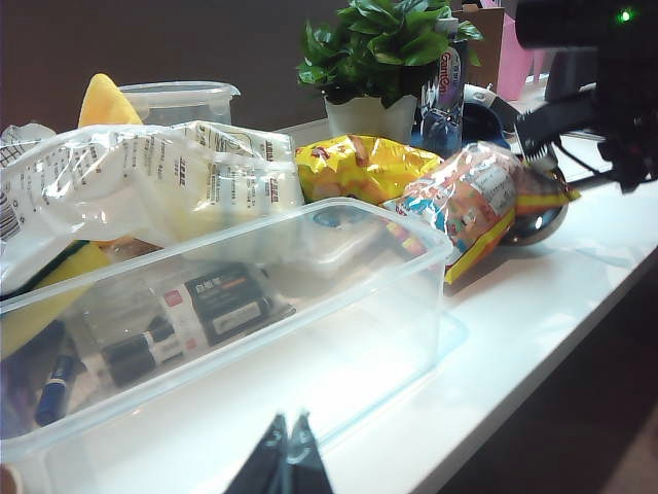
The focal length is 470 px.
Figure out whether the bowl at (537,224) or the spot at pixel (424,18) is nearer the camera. The bowl at (537,224)
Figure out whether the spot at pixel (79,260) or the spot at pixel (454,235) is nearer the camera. The spot at pixel (79,260)
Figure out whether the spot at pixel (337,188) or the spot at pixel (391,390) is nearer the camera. The spot at pixel (391,390)
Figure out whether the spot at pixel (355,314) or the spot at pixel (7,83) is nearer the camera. The spot at pixel (355,314)
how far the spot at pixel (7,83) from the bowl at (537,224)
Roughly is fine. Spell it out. Six hundred eighty-five millimetres
